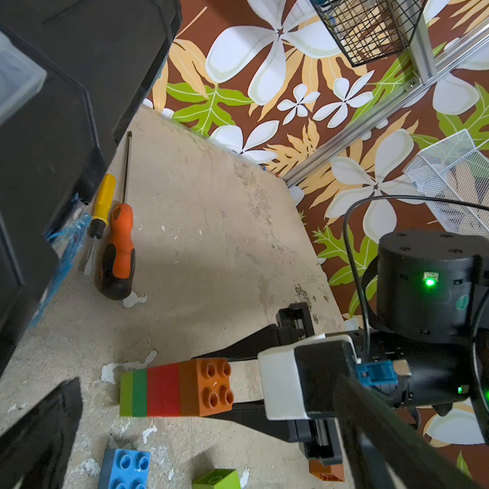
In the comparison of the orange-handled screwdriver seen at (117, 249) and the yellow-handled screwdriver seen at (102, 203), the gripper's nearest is the orange-handled screwdriver.
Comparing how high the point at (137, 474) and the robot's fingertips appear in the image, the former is lower.
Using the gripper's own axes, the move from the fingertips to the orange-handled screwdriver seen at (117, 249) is 95 mm left, 45 mm down and 181 mm forward.
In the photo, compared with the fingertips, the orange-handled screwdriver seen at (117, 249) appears higher.
